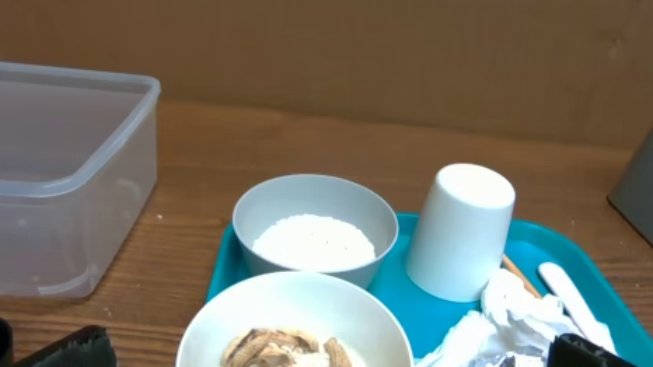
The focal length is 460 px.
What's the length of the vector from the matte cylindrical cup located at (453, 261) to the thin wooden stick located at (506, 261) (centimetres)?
Approximately 6.4 centimetres.
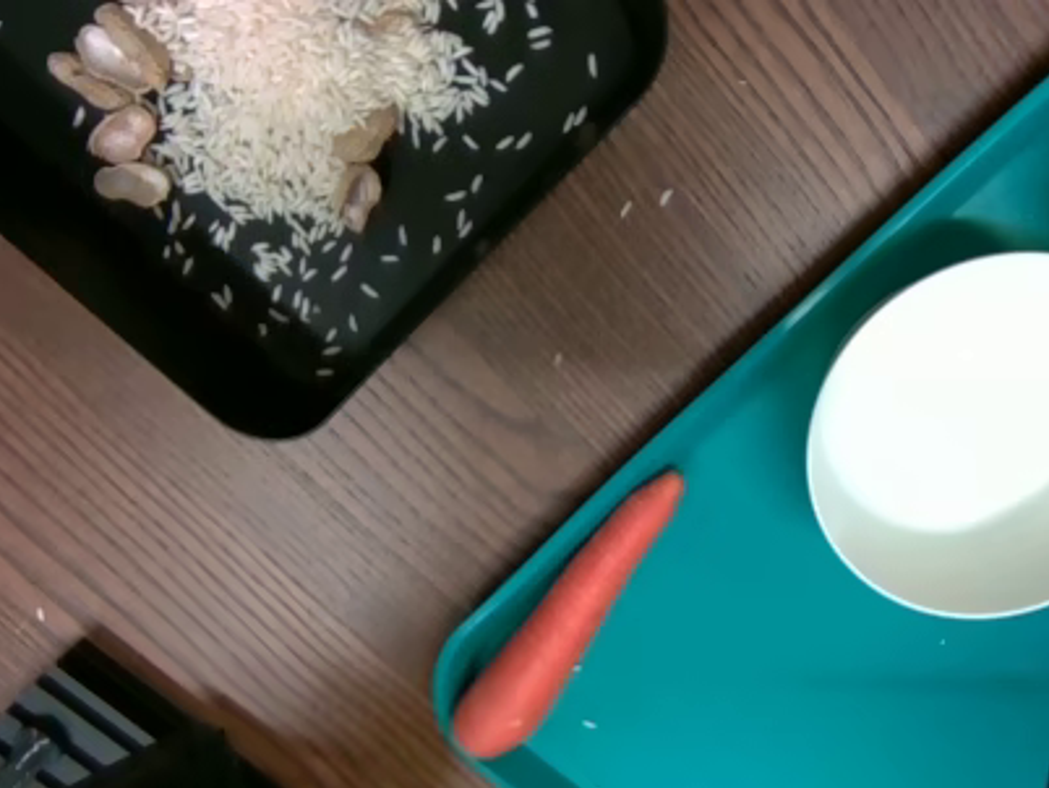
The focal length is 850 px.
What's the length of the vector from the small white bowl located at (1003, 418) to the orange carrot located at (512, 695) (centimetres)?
Approximately 20.4 centimetres.
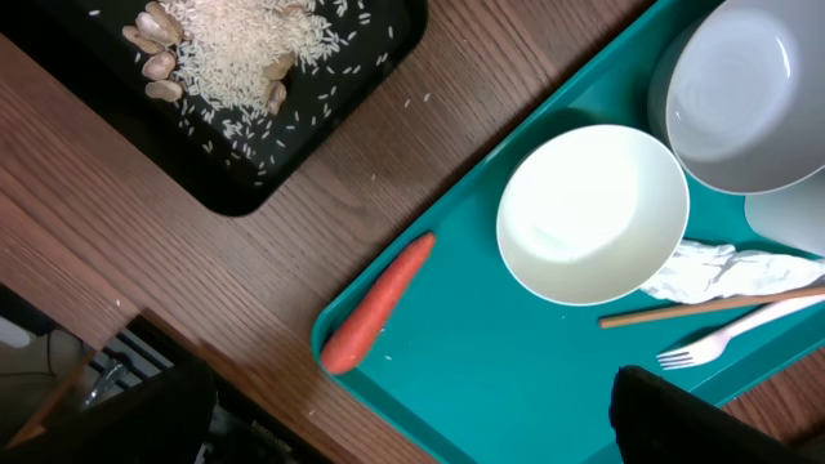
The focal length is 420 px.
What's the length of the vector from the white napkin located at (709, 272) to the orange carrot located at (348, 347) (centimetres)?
Approximately 27.5 centimetres.
